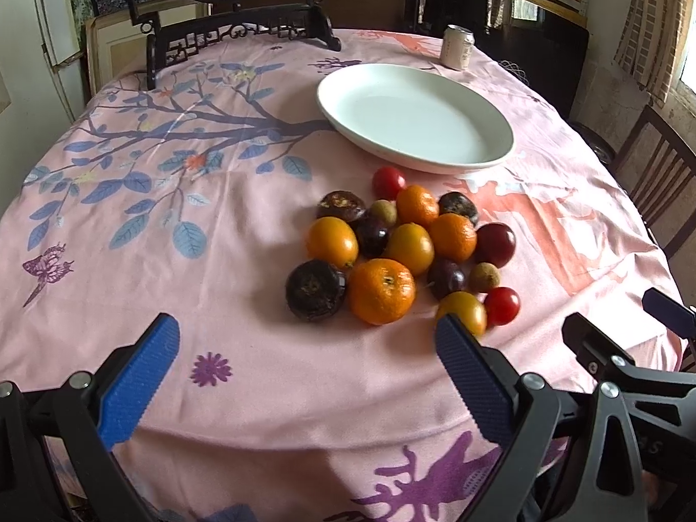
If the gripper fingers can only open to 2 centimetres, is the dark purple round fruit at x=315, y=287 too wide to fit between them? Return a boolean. True
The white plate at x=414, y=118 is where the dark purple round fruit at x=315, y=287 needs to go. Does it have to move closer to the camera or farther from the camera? Farther
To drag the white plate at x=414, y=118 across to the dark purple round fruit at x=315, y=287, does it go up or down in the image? Down
